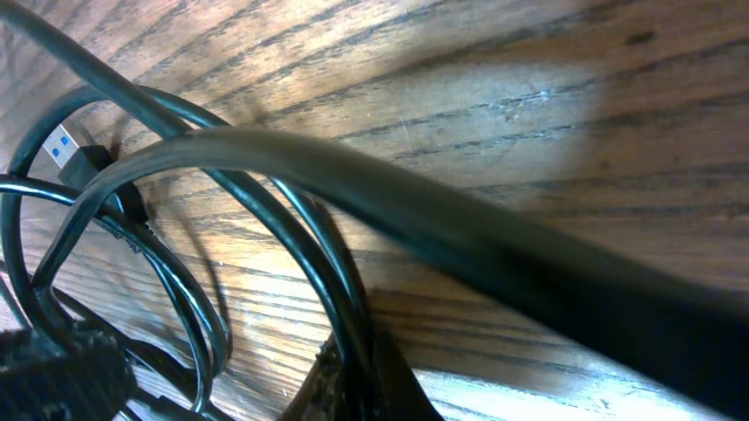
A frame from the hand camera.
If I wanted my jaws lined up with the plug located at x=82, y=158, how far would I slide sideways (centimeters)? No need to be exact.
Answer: left: 9 centimeters
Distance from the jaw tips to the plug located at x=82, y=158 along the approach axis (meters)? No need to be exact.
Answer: 0.04 meters
